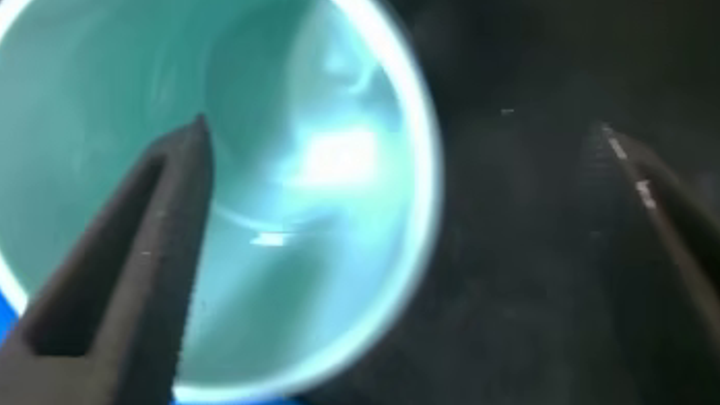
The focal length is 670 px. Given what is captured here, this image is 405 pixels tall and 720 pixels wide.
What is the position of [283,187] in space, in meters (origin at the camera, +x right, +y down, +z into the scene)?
(-0.020, -0.004, 0.174)

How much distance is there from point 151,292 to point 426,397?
0.14 m

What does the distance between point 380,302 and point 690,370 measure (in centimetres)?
4.4

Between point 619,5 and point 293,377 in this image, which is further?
point 619,5

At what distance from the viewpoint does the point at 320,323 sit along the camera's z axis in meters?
0.12

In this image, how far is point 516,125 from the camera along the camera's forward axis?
7.39 inches

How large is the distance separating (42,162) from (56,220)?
1.2 cm

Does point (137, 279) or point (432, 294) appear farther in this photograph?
point (432, 294)

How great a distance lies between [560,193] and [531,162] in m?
0.01

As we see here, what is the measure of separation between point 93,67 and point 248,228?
61mm

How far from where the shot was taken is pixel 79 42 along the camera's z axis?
0.378 feet

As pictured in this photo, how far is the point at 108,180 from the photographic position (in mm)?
137

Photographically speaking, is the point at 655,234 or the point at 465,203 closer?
the point at 655,234

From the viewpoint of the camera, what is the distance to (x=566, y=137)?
7.38 inches

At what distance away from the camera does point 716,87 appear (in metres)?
0.18

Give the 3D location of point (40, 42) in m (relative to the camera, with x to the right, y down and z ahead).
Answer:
(-0.052, -0.026, 0.106)

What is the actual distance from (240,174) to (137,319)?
3.54 inches

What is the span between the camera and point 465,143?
190 millimetres

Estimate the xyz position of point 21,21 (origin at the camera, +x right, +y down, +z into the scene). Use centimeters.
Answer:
(-5.1, -2.7, 9.9)

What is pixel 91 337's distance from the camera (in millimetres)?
93

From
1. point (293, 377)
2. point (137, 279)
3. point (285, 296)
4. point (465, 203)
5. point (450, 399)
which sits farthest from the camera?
point (450, 399)

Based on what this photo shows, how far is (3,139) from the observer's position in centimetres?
10.9

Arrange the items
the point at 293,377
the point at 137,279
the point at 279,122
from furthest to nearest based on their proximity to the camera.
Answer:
the point at 279,122
the point at 293,377
the point at 137,279
